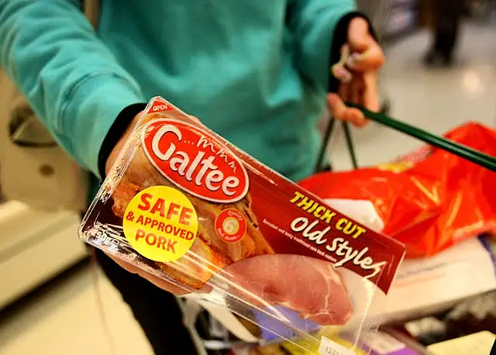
> How wide should I open the fingers to get around the yellow circular sticker? (in mm) Format: JSON
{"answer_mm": 50}
> Give me the depth of the food label @ (194, 160). (in mm) Format: JSON
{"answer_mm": 633}
> Next, the distance between the yellow circular sticker @ (160, 223) and the food label @ (194, 160). (in mm) Format: JSON
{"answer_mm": 47}
